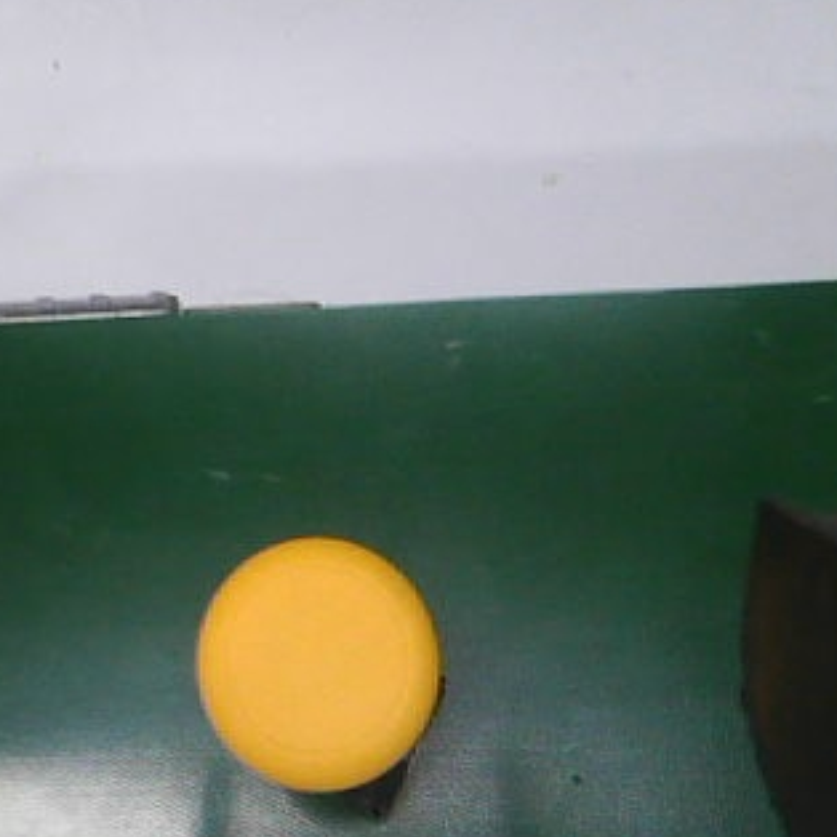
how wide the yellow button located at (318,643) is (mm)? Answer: ~41 mm
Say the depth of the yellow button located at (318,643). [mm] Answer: ~220 mm
